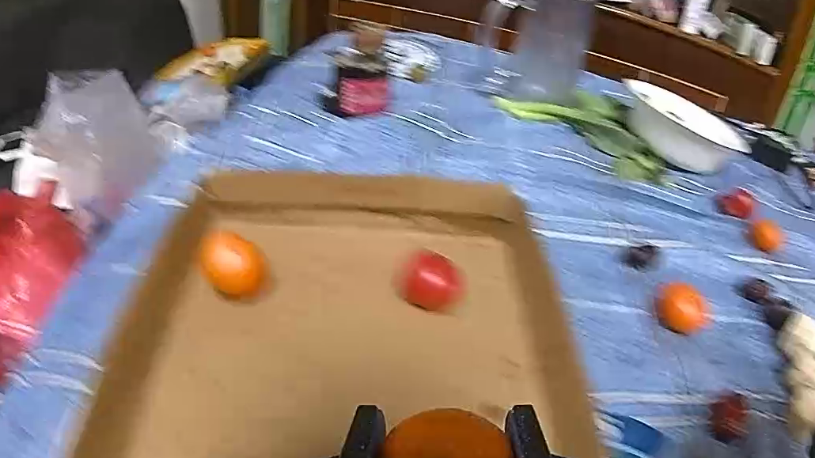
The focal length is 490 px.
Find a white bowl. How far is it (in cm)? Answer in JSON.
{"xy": [678, 129], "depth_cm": 42.2}
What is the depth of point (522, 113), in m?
0.48
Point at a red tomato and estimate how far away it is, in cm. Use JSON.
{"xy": [432, 282], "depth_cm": 25.1}
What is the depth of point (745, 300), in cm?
32.3
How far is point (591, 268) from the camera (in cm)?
32.1
